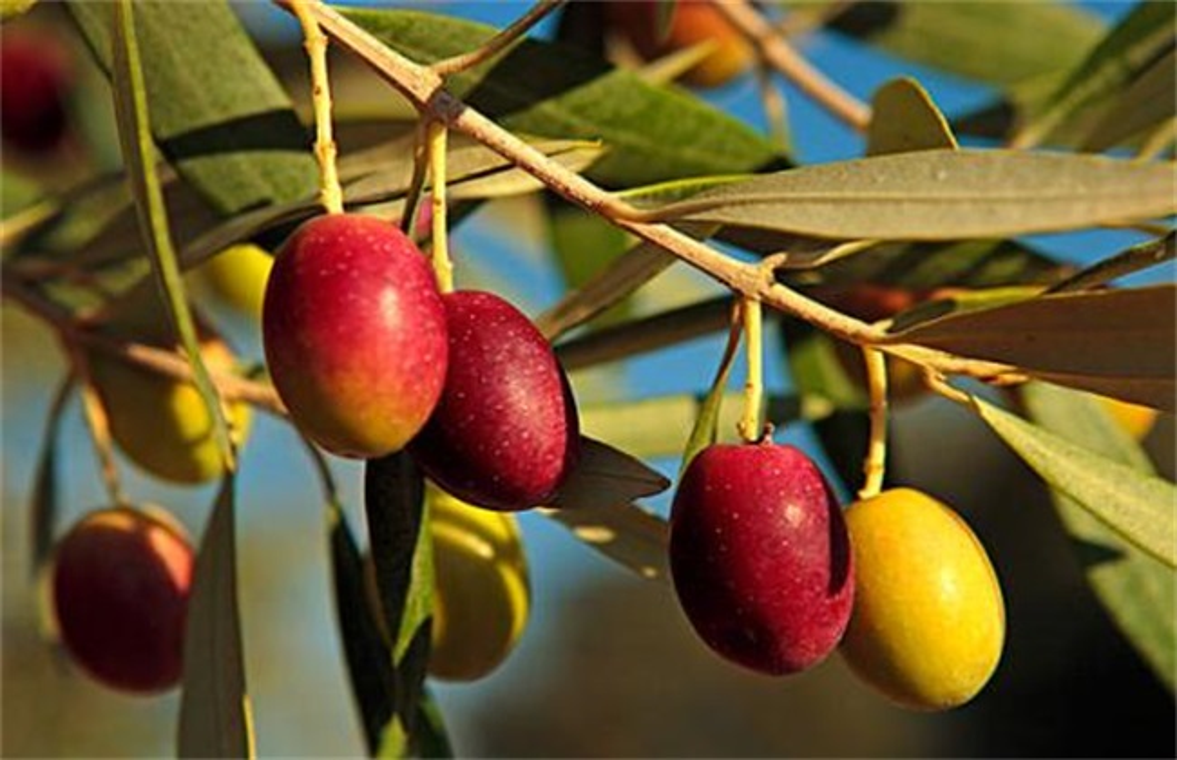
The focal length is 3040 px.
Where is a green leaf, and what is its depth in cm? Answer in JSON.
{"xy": [582, 104], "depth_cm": 35.5}
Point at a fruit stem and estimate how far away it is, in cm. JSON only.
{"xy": [439, 207], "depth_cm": 28.4}
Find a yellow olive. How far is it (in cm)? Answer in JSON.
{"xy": [920, 601], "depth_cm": 29.0}
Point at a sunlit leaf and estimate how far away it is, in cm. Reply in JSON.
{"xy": [938, 194], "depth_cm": 26.0}
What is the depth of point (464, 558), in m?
0.34
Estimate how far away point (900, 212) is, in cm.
26.2
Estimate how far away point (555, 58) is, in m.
0.35
